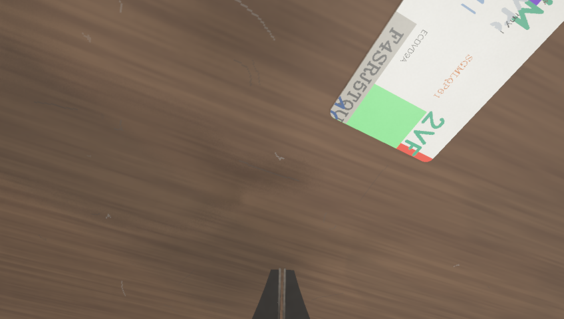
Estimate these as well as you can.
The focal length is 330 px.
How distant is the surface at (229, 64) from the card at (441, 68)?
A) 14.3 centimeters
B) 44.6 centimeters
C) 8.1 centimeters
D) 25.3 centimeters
C
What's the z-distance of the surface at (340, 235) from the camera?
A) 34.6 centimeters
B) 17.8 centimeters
B
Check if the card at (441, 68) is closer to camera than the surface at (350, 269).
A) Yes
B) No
A
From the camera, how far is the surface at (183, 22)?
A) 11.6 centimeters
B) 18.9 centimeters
A
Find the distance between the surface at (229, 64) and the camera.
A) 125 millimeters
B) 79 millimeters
A
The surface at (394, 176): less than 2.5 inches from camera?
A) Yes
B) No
B
